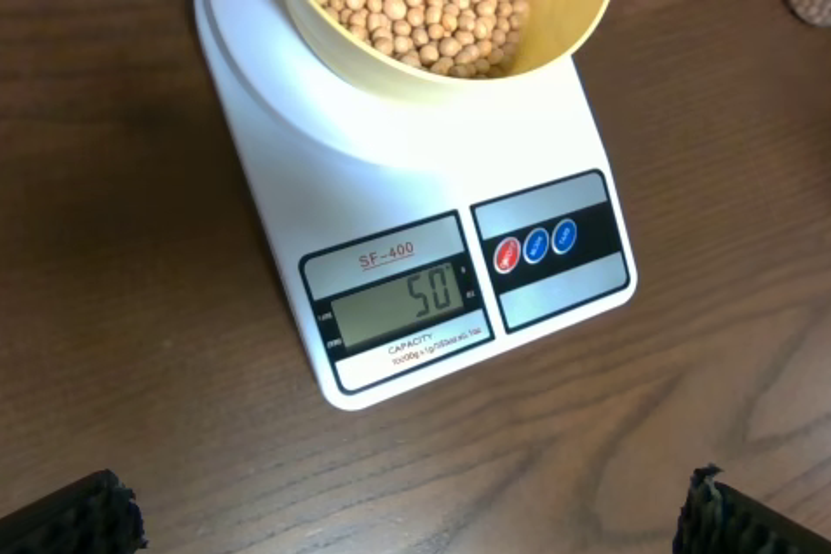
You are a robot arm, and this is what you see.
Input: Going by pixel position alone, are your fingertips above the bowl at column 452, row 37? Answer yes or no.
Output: no
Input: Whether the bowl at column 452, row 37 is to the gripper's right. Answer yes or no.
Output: yes
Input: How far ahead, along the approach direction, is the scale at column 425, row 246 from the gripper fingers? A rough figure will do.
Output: about 14 cm
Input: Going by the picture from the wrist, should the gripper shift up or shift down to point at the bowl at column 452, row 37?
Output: up
